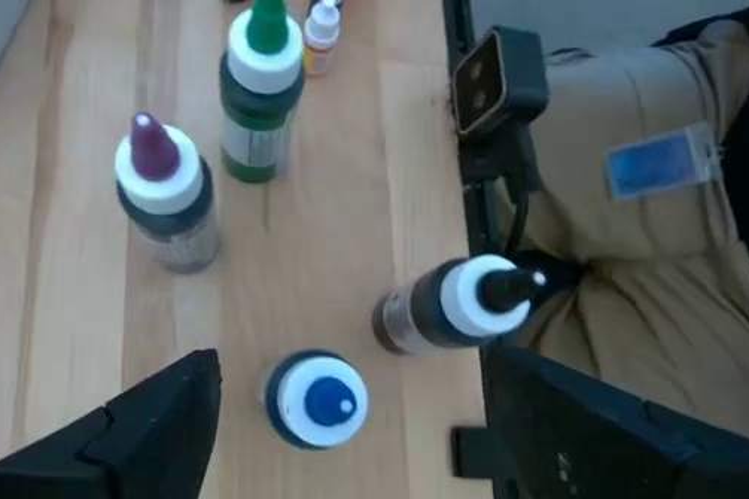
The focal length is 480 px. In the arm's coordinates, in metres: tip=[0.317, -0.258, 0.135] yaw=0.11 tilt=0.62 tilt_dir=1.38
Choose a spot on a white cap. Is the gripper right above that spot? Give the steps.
White cap: at (264, 72)
Where the gripper would land: (309, 368)
Gap right in the image: about -0.016 m
Gap up in the image: about 0.106 m
Image right, in the arm's axes = (cos(yaw), sin(yaw)) = (cos(0.11), sin(0.11)) = (0.994, 0.110)
Image up, in the arm's axes = (-sin(yaw), cos(yaw)) = (-0.110, 0.994)
Move = gap right * image right + gap up * image up = -0.016 * (0.994, 0.110) + 0.106 * (-0.110, 0.994) = (-0.028, 0.104) m
New position = tip + move = (0.317, -0.258) + (-0.028, 0.104) = (0.289, -0.154) m
Distance to move = sqrt((-0.028)^2 + 0.104^2) = 0.108 m
Lined up (within 0.02 m)? 0.108 >= 0.02, so no
